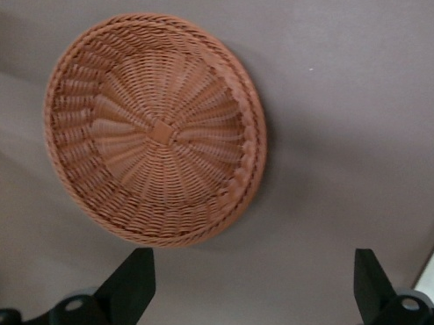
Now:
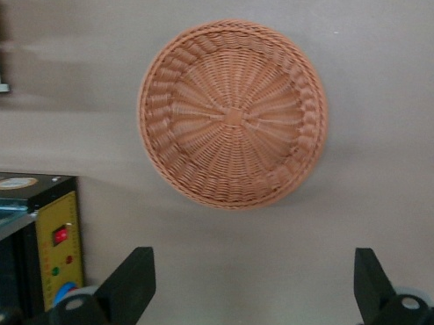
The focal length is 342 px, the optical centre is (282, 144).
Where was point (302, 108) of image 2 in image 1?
[243, 148]
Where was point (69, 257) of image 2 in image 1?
out of view
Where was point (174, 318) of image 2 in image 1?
out of view
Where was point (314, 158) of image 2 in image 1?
[234, 213]
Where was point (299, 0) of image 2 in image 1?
[276, 17]
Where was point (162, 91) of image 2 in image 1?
[87, 78]
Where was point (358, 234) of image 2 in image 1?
[273, 308]
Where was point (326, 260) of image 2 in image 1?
[229, 324]
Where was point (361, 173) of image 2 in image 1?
[295, 242]
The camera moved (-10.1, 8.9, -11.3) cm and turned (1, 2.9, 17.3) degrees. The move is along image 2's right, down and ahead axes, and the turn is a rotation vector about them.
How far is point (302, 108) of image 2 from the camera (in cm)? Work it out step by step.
Same point in image 1: (243, 148)
Lens distortion: small
Without the rotation = (243, 148) rotated by (-1, -2.9, -17.3) degrees = (229, 168)
Shift in x = 229 − 302 = -73 px
Pixels from centre = 229 − 282 = -53 px
Depth = (focal length × move right − pixels from centre × move ahead) ÷ shift = (342 × (-10.1) − (-53) × (-11.3)) ÷ (-73) = (-3454.2 − 598.9) ÷ (-73) = -4053.1 ÷ (-73) = 55.5 cm
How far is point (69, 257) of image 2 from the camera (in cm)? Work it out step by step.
Same point in image 1: out of view, so can't triangulate
Depth ≈ 58.8 cm
